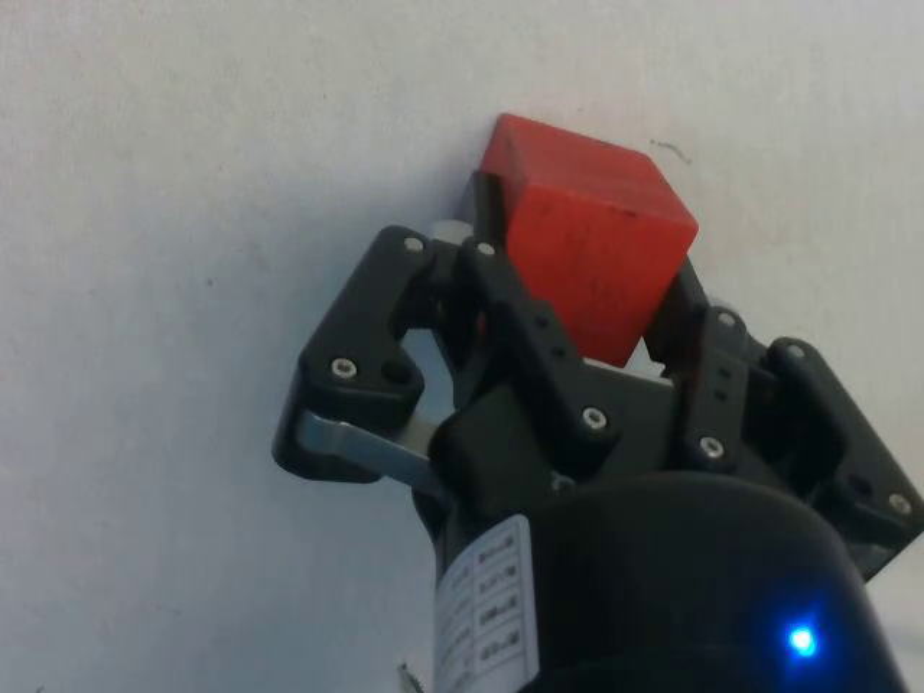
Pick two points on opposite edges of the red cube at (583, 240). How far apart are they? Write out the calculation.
Real size ~ 5.8 cm
Opposite edges: (475, 186), (670, 283)
Size in the image = sqrt((670 - 475)**2 + (283 - 186)**2) = 218 px
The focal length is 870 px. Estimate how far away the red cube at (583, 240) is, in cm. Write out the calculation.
Distance = focal length * real size / size in the image = 870 * 5.8 / 218 = 23.1 cm
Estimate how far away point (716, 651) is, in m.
0.10
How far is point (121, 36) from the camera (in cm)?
22.3
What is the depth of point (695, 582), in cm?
10.7
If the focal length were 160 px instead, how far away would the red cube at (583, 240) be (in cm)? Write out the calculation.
Distance = focal length * real size / size in the image = 160 * 5.8 / 218 = 4.3 cm
